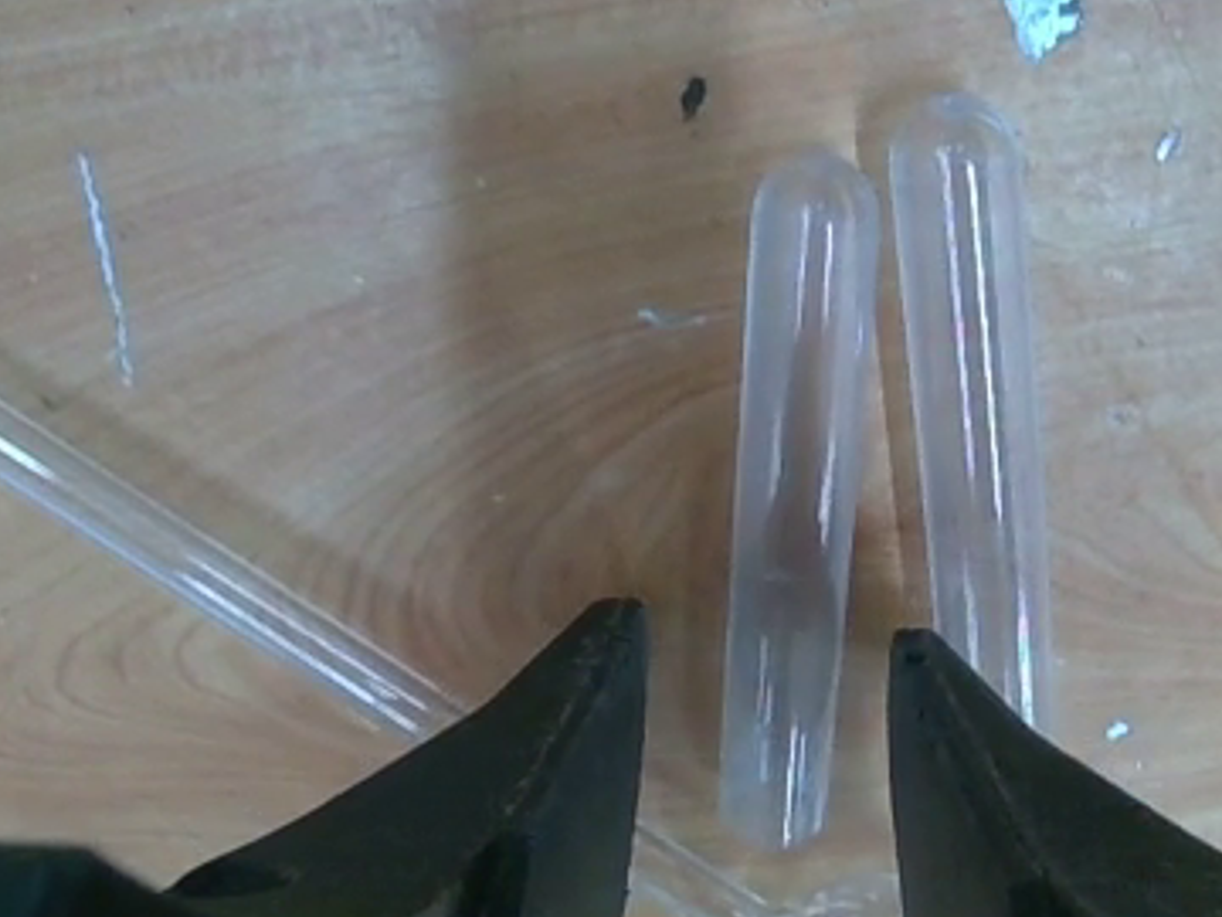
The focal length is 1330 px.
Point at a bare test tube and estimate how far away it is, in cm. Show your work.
Position in the image: (955, 151)
Edges: (916, 417), (1037, 409)
Size in the image = √((1037 - 916)² + (417 - 409)²) = 121 px
True size ≈ 1.3 cm
Distance from the camera = focal length · true size / size in the image = 1330 · 1.3 / 121 = 14.3 cm
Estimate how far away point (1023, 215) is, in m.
0.13
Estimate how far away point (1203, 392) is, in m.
0.14
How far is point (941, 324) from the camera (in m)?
0.14
